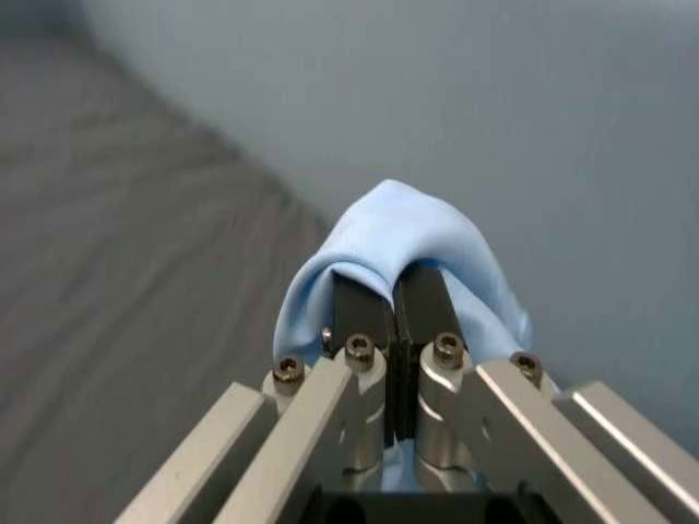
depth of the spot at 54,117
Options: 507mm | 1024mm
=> 507mm
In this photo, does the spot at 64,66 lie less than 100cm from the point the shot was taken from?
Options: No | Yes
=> Yes
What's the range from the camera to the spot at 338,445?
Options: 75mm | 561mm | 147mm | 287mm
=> 75mm
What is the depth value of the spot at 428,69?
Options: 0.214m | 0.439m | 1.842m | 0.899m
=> 0.439m
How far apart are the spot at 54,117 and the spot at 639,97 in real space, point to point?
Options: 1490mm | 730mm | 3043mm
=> 730mm
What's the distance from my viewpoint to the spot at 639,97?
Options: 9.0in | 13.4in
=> 13.4in
